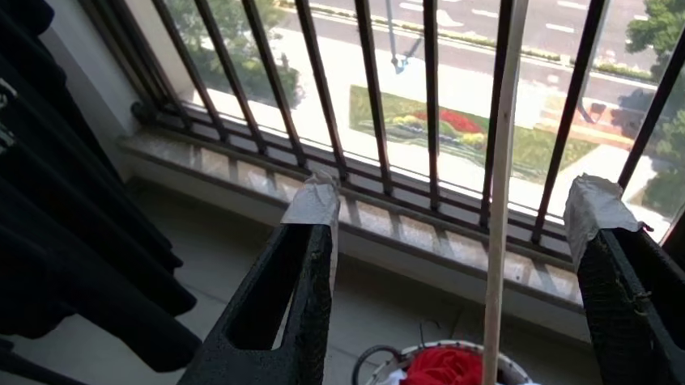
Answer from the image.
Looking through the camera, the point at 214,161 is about 1.556 m away.
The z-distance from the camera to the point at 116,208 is 0.890 m.
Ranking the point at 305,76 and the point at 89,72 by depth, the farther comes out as the point at 89,72.
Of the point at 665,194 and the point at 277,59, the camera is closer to the point at 665,194.
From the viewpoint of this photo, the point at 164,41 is 1.393 m away.
